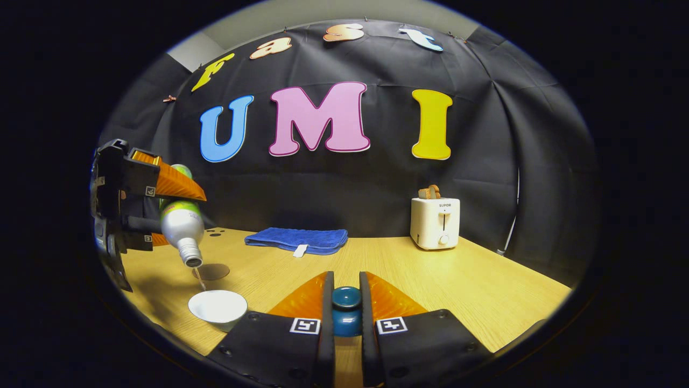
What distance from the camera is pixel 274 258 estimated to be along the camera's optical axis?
1.495 feet

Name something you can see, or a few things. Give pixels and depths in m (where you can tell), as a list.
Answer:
- white toaster (435, 222): 0.453 m
- folded blue cloth (295, 239): 0.589 m
- wooden table (457, 279): 0.266 m
- cup (218, 307)
- dark blue teacup lid (346, 310): 0.090 m
- bottle (182, 229)

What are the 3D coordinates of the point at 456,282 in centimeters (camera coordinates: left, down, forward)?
(-22.5, 19.4, 25.7)

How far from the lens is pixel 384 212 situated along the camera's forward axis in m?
0.675

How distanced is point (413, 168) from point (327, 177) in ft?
1.093

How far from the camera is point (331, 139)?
1.968 feet

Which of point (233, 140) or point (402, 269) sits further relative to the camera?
point (233, 140)

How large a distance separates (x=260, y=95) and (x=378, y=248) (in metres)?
0.841

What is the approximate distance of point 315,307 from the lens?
0.086m

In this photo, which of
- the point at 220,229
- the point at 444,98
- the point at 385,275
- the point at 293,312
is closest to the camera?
the point at 293,312

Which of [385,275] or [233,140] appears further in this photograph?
[233,140]

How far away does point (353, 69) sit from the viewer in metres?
0.513

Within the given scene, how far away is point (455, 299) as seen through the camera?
201mm

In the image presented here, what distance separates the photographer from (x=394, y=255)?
0.479m

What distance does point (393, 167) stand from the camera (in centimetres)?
62.1

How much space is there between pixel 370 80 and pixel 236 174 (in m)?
0.715

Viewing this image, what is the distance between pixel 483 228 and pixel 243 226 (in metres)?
1.083

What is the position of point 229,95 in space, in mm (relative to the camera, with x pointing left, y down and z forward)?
(547, -553, 528)
